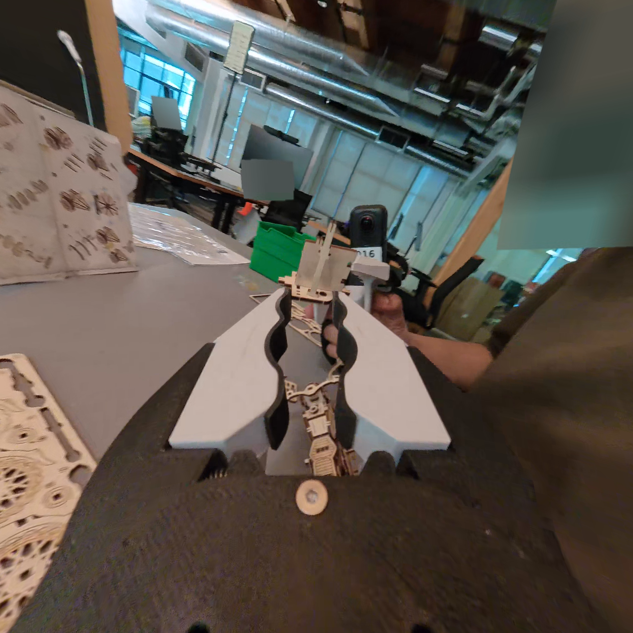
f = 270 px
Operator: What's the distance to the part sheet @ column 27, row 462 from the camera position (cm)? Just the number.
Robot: 13.8
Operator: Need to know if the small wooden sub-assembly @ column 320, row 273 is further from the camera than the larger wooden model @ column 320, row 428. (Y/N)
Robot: N.
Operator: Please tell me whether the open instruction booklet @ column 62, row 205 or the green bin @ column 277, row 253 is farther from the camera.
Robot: green bin
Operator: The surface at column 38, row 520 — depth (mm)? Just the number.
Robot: 123
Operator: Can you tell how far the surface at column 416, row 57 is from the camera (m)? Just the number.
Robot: 3.805
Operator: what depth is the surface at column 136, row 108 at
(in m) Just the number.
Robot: 3.412
